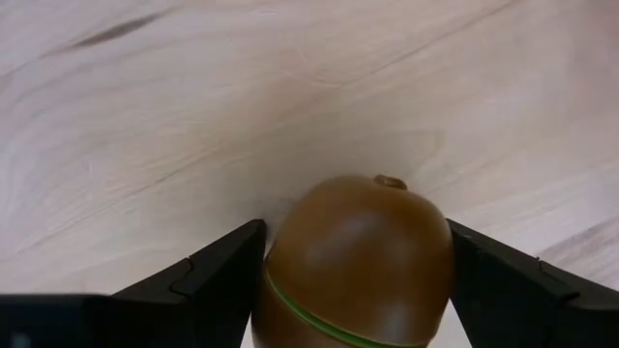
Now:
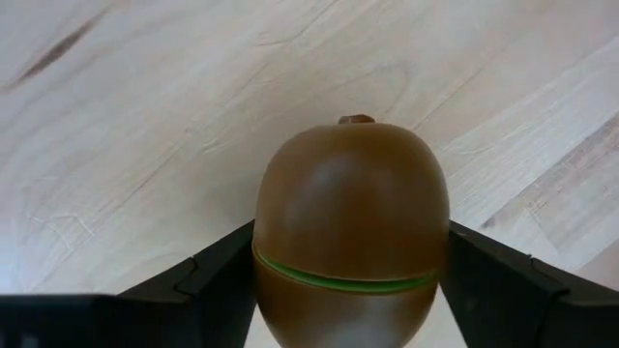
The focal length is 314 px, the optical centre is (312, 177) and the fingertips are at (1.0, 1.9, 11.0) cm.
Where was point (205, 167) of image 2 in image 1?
[229, 178]
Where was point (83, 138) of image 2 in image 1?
[116, 118]
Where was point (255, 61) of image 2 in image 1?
[307, 94]
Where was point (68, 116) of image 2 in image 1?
[109, 93]
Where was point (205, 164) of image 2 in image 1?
[230, 175]
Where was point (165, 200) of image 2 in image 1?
[181, 198]
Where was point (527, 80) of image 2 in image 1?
[539, 176]
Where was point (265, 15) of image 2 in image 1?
[329, 56]
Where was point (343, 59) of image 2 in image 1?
[387, 114]
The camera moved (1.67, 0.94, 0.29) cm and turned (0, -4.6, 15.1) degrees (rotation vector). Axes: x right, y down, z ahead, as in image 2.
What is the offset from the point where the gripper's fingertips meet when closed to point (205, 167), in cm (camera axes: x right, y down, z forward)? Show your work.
In image 1: (229, 178)
Lens distortion: small
Corrected for the turn = (229, 178) rotated by (0, 4.6, -15.1) degrees = (258, 196)
Parallax in x = 258 − 205 = 53 px
Pixels from centre = 258 − 312 = -54 px
Depth = (focal length × move right − pixels from centre × move ahead) ÷ parallax = (314 × 1.67 − (-54) × 0.29) ÷ 53 = (524.38 − (-15.66)) ÷ 53 = 540.04 ÷ 53 = 10.2 cm
Right of the camera = (x − centre x) × depth ÷ focal length = (205 − 312) × 10.2 ÷ 314 = -3.5 cm
Down from the camera = (y − centre y) × depth ÷ focal length = (167 − 177) × 10.2 ÷ 314 = -0.3 cm
From the fingertips = (right, down, depth) − fingertips = (-3.5, -0.3, 10.2) − (1.0, 1.9, 11.0) = (-4.5, -2.2, -0.8) cm
Between the fingers? no
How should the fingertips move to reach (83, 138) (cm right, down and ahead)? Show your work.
In image 1: (116, 118)
Lens distortion: small
Corrected for the turn = (116, 118) rotated by (0, 4.6, -15.1) degrees = (141, 168)
Parallax in x = 141 − 83 = 58 px
Pixels from centre = 141 − 312 = -171 px
Depth = (focal length × move right − pixels from centre × move ahead) ÷ parallax = (314 × 1.67 − (-171) × 0.29) ÷ 58 = (524.38 − (-49.59)) ÷ 58 = 573.97 ÷ 58 = 9.9 cm
Right of the camera = (x − centre x) × depth ÷ focal length = (83 − 312) × 9.9 ÷ 314 = -7.2 cm
Down from the camera = (y − centre y) × depth ÷ focal length = (138 − 177) × 9.9 ÷ 314 = -1.2 cm
From the fingertips = (right, down, depth) − fingertips = (-7.2, -1.2, 9.9) − (1.0, 1.9, 11.0) = (-8.2, -3.1, -1.1) cm
Between the fingers? no
